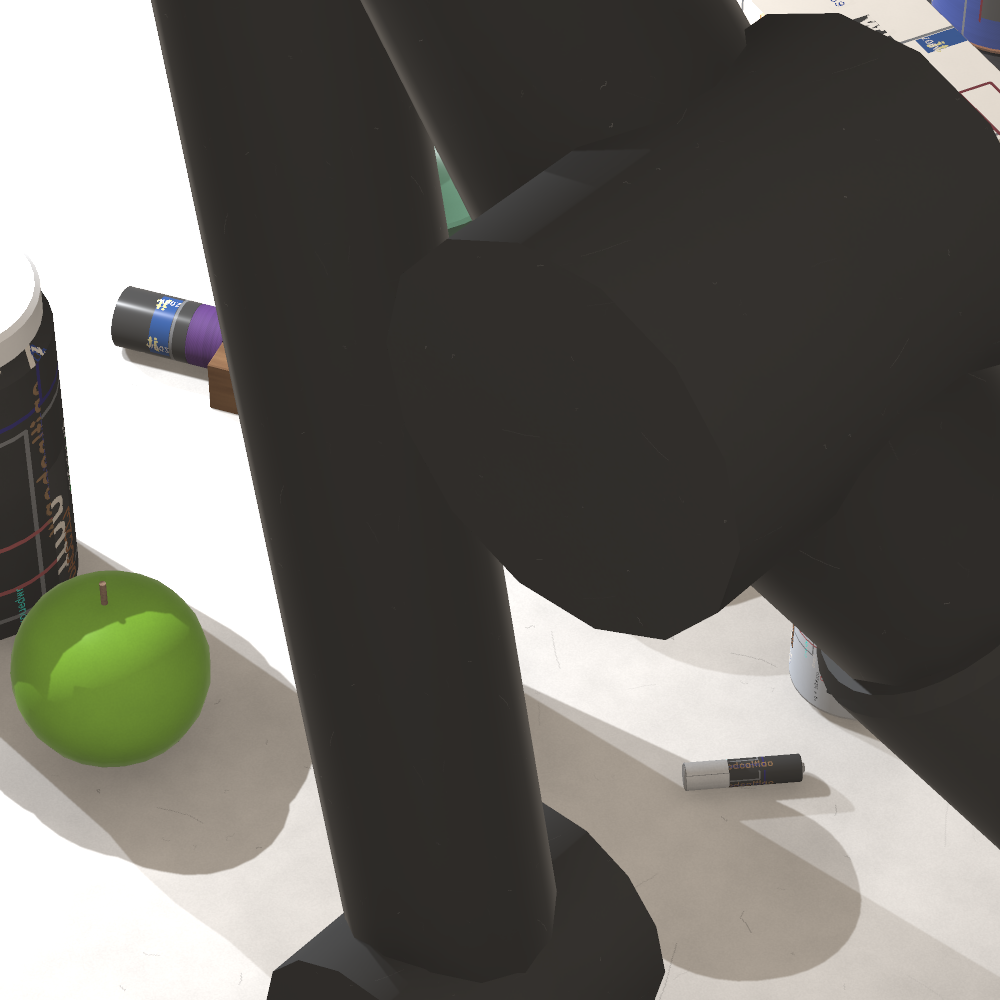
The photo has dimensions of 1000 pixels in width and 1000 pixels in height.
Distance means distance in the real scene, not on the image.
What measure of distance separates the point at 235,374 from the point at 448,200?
69.0cm

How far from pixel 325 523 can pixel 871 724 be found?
295 millimetres

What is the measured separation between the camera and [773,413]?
24.32 inches

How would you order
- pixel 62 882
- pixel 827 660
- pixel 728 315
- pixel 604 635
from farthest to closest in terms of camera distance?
pixel 604 635
pixel 62 882
pixel 827 660
pixel 728 315

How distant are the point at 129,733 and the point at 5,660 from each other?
9.9 cm

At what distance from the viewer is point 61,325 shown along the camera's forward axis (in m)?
1.576

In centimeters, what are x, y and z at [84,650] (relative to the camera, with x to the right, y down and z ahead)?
(-15.0, 5.5, 134.7)

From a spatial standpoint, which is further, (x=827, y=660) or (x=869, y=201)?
(x=827, y=660)

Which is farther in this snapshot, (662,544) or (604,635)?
(604,635)

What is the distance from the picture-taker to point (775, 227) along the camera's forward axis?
62.7 centimetres

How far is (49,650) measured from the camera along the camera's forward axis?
1.351 meters

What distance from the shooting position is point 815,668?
1396mm

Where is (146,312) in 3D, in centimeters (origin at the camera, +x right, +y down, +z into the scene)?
(-14.7, -7.8, 154.5)

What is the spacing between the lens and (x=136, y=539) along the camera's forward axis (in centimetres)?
148.1

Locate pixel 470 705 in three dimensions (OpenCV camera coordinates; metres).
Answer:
(-0.008, 0.055, 1.003)

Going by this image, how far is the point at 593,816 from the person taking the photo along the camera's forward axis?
1374 mm

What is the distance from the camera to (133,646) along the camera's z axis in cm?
134.9

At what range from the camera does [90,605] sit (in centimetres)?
135.7

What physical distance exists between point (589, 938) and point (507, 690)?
0.331ft

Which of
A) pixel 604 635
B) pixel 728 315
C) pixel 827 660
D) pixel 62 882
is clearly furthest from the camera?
pixel 604 635

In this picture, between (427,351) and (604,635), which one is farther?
(604,635)

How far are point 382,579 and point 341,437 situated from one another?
0.047m

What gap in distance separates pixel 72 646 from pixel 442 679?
0.381 m
